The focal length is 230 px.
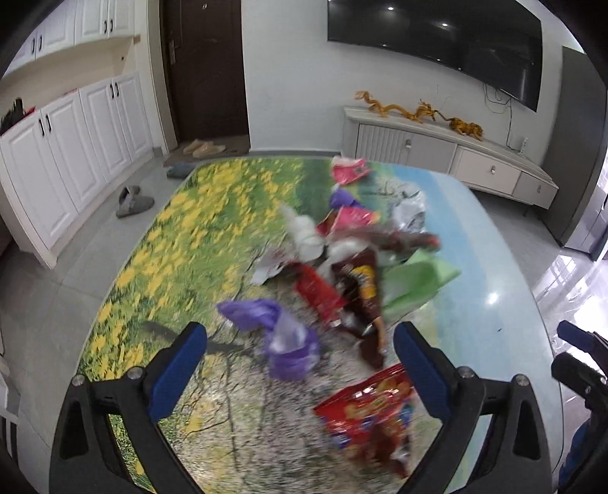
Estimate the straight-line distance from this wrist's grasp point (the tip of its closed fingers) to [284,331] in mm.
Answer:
41

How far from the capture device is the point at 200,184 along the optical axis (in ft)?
1.288

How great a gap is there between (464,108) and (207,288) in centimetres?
170.8

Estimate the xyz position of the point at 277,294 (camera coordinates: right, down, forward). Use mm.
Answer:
(-24, 38, 231)

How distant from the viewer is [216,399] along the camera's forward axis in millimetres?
157

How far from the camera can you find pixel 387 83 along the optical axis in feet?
3.336

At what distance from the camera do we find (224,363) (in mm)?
180

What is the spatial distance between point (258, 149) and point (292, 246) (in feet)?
4.626

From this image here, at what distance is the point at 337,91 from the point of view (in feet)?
3.646

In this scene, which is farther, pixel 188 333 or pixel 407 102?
pixel 407 102

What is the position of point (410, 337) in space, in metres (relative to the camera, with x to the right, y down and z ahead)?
(0.048, 0.036, 0.090)

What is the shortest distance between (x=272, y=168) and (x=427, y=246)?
325 millimetres

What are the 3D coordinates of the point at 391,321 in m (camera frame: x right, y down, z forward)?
(0.087, 0.063, 0.206)

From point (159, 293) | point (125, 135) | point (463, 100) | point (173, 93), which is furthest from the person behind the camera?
point (173, 93)

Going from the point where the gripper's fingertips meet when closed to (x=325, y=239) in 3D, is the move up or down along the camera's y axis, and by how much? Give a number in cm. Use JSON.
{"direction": "up", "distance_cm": 5.2}

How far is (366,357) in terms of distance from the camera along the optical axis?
0.581 ft

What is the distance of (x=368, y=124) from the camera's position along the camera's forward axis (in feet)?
3.247

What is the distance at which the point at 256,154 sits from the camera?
1478 millimetres

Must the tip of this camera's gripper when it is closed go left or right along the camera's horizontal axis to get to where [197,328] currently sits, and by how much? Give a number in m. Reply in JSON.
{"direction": "left", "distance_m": 0.047}

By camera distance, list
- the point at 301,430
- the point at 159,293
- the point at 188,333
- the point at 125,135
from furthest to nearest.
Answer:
1. the point at 125,135
2. the point at 159,293
3. the point at 301,430
4. the point at 188,333

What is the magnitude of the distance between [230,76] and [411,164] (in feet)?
5.437

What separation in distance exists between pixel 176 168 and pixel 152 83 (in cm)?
102.2

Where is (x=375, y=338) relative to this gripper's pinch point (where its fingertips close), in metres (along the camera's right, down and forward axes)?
(0.061, 0.032, 0.045)

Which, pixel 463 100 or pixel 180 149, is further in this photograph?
pixel 180 149

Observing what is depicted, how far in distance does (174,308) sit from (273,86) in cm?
140.6

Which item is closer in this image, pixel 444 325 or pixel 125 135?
pixel 444 325

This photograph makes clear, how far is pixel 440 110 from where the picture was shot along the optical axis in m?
1.052
